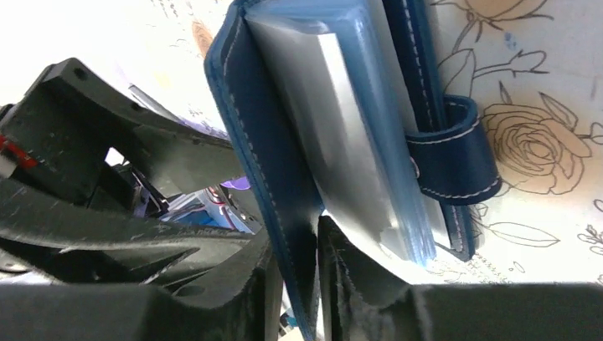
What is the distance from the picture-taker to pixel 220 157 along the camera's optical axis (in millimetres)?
222

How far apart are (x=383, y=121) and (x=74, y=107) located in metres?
0.177

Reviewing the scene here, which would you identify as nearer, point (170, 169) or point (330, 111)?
point (330, 111)

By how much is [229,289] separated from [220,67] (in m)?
0.050

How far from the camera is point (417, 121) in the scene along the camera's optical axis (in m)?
0.099

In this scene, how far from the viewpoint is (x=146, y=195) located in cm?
24.3

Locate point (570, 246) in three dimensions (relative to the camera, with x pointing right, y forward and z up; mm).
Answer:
(70, 93, -20)

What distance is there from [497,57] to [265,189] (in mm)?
63

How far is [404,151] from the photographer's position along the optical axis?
0.098m

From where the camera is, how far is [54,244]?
13.9 cm

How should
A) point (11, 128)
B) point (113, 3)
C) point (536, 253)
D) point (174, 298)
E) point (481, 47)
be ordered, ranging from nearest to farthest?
point (174, 298)
point (481, 47)
point (536, 253)
point (11, 128)
point (113, 3)

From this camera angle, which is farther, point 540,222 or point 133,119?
point 133,119

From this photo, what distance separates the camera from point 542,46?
7.1 centimetres

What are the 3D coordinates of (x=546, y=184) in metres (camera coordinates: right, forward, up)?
(0.061, 0.088, -0.003)

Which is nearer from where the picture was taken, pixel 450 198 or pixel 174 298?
pixel 174 298

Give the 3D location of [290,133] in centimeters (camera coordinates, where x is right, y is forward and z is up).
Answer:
(-0.4, 11.9, 1.2)

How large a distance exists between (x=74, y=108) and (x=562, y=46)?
0.214 m

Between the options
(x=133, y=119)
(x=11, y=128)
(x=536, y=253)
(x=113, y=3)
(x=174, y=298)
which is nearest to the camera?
(x=174, y=298)

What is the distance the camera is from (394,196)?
0.105 meters

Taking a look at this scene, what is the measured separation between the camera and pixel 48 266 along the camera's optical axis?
14.8 centimetres

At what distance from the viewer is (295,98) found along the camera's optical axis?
10.9cm

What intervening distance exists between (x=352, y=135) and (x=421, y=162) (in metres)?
0.021

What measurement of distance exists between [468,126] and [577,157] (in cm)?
2.3
